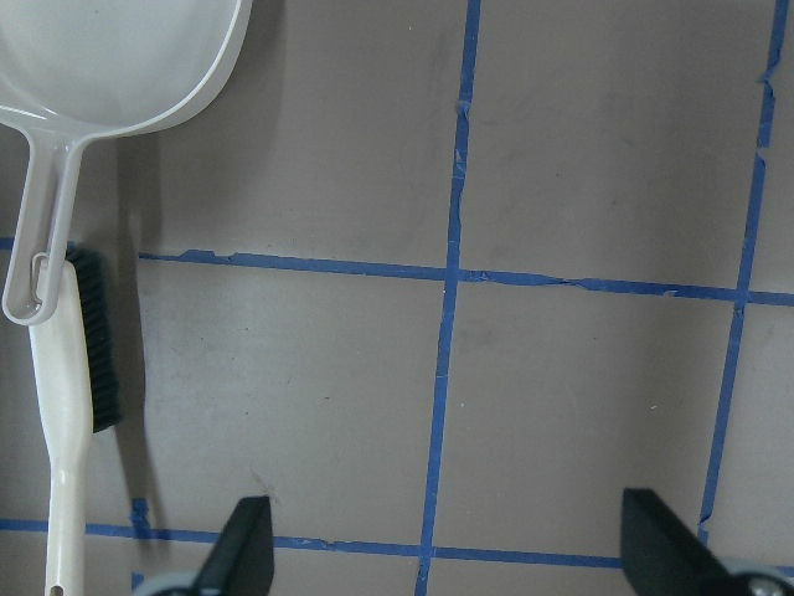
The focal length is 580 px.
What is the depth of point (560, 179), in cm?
45.2
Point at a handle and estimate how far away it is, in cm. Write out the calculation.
Position in the image: (53, 168)
Edges: (22, 323), (56, 133)
Span in the image = √((56 - 22)² + (323 - 133)²) = 193 px
Actual span ≈ 12.7 cm
Distance = focal length · actual span / span in the image = 580 · 12.7 / 193 = 38.2 cm
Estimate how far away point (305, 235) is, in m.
0.457
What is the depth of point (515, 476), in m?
0.487
